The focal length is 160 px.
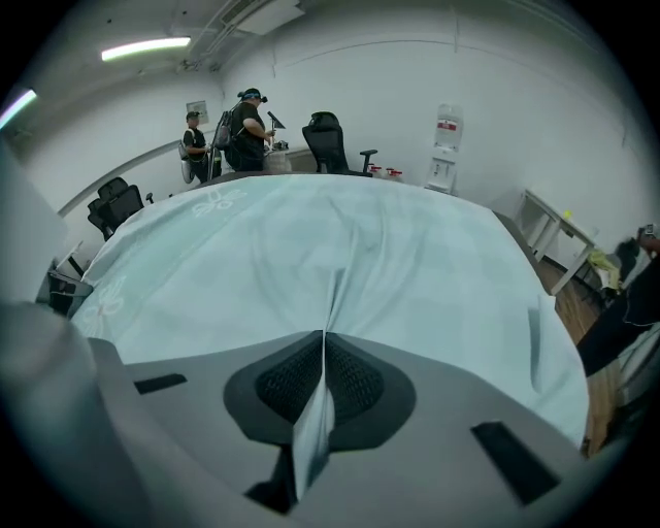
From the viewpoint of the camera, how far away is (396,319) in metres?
0.127

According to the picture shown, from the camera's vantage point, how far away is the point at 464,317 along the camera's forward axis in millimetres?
115

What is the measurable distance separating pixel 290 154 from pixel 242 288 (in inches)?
68.71

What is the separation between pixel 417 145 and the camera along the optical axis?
4.765ft

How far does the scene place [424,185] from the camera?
1521 millimetres

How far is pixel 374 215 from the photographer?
0.250 m

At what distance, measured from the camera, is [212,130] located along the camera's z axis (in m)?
2.456

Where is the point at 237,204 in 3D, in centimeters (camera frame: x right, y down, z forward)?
(-20.1, -12.1, 31.4)

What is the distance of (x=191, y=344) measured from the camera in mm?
110

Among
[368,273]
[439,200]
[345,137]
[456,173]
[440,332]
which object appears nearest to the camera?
[440,332]

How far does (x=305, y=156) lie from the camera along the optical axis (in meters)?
1.637

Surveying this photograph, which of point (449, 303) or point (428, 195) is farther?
point (428, 195)

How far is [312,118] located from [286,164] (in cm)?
54.5

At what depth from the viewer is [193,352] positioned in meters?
0.119

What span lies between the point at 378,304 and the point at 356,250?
3.03 inches

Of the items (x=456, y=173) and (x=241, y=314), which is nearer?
(x=241, y=314)

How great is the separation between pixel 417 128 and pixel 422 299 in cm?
215.3

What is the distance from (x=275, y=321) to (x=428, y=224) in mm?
259

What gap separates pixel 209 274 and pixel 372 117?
7.606 feet

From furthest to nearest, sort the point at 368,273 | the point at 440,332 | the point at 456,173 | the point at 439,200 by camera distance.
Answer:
the point at 456,173, the point at 439,200, the point at 368,273, the point at 440,332

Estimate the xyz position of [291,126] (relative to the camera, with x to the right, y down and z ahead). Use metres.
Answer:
(-0.581, -2.168, 2.076)

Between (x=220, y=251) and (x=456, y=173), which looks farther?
(x=456, y=173)

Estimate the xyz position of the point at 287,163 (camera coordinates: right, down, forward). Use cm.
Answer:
(-42.0, -100.7, 148.2)
